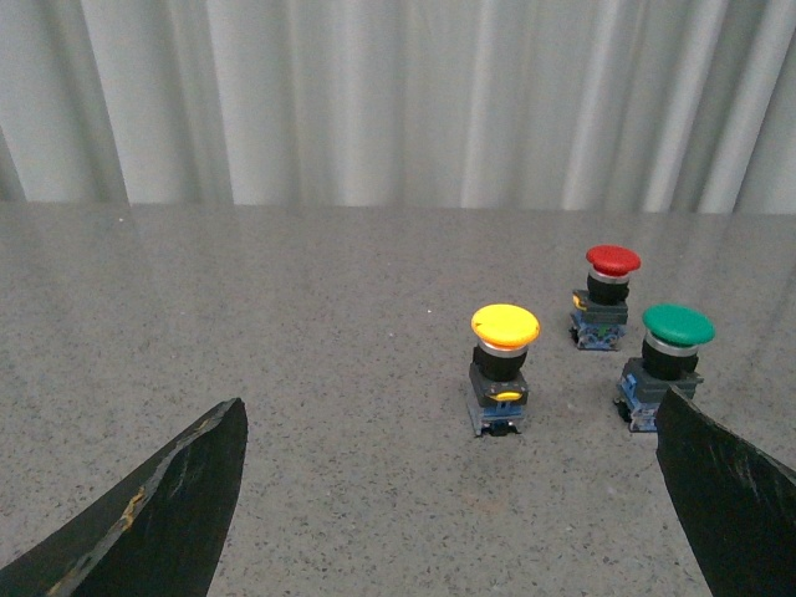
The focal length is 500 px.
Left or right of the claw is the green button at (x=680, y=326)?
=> right
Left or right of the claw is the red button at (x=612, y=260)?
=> right
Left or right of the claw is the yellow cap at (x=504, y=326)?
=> right
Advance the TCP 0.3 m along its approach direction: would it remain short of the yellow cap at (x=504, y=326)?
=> No
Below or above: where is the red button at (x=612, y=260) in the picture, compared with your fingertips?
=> Above
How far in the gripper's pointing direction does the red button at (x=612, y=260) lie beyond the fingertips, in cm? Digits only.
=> 24.8
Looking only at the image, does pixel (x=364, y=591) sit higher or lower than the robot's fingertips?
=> Lower
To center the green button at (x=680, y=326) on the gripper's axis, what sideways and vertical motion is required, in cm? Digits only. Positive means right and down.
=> (15.2, 8.0)
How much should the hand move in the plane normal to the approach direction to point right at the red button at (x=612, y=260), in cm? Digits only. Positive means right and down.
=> (14.7, 8.1)
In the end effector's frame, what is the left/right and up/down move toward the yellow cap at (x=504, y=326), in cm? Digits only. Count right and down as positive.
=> (5.2, 8.1)
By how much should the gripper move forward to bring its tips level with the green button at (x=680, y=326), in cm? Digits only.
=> 15.8
